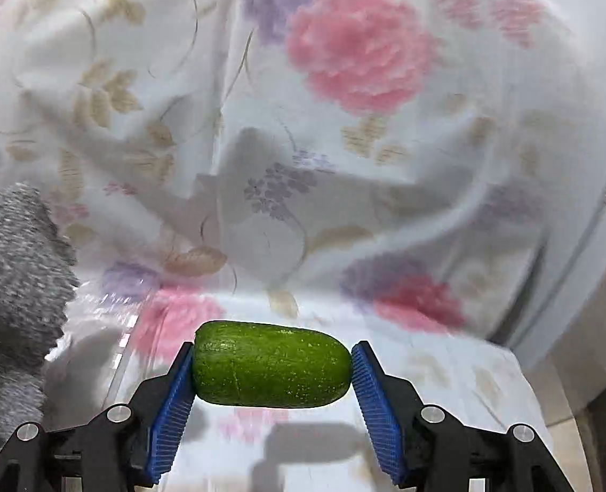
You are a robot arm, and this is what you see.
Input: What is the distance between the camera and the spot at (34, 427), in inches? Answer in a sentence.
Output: The range from the camera to the spot at (34, 427) is 2.1 in.
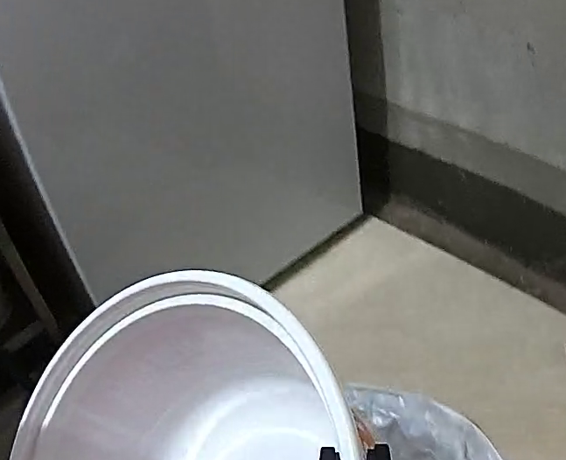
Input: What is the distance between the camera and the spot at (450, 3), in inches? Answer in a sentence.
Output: The range from the camera to the spot at (450, 3) is 29.0 in.
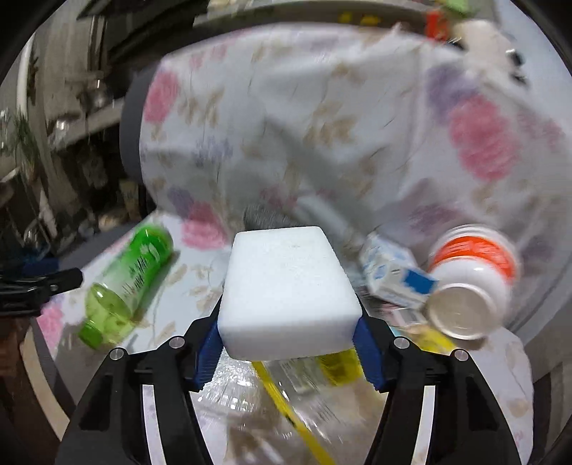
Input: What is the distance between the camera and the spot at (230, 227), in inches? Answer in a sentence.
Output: The range from the camera to the spot at (230, 227) is 13.3 in.
